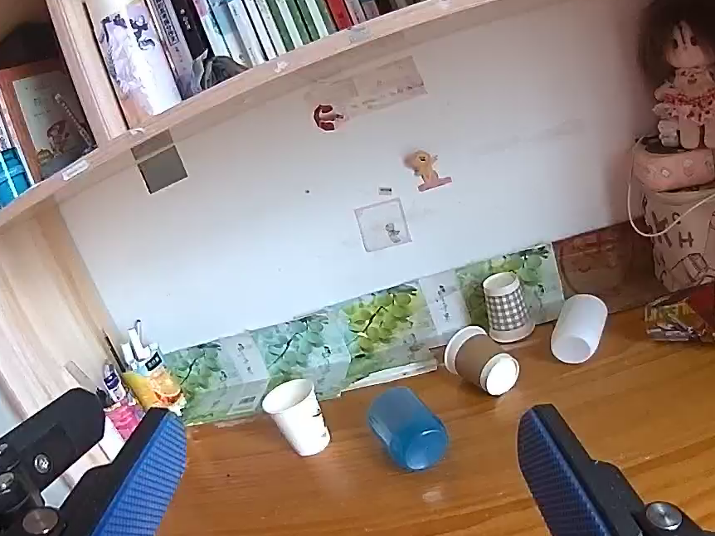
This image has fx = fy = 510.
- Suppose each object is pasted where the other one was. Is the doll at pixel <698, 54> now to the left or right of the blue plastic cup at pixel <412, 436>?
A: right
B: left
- B
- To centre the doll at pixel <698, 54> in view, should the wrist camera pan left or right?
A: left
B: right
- B
